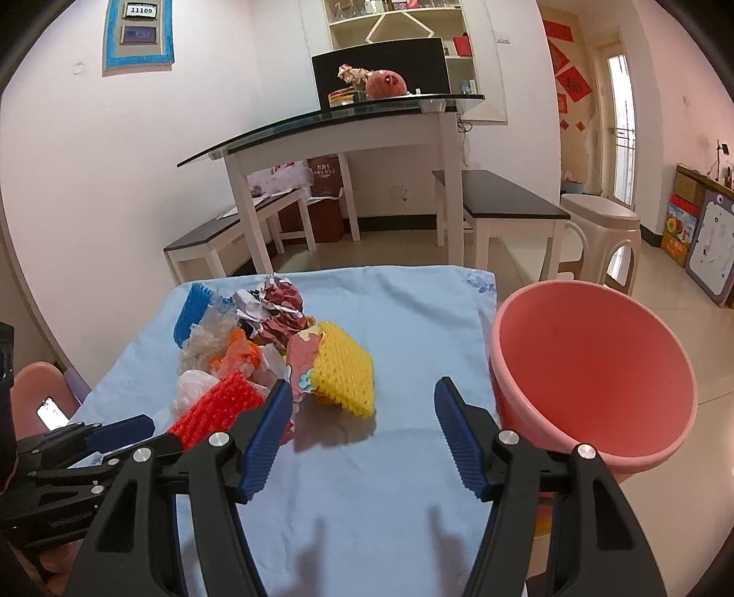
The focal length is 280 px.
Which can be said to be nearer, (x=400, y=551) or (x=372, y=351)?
(x=400, y=551)

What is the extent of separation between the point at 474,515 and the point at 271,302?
254 millimetres

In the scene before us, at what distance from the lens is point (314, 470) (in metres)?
0.18

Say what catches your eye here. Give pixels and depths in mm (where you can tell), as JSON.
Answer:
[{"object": "yellow net", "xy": [344, 374]}, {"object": "salmon-pink plastic bucket", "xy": [592, 368], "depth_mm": 255}]

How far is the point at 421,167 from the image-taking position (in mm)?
1635

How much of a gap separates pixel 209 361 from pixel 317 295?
0.593ft

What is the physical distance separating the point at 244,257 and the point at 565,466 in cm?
178.6

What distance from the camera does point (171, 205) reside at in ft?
3.33

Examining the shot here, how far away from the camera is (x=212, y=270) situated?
1.01m

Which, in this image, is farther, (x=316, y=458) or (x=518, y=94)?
(x=518, y=94)

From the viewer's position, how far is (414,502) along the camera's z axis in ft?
0.48

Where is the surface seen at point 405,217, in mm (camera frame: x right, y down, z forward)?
(273, -639, 1840)

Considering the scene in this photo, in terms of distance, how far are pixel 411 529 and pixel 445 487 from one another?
3.5cm

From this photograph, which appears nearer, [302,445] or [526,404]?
[526,404]

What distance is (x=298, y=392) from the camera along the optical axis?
0.18 metres

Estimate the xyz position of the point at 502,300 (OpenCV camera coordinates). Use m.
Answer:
(0.589, -0.048, 1.112)

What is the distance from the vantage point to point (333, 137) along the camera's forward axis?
590 mm

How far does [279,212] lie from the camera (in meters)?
1.84
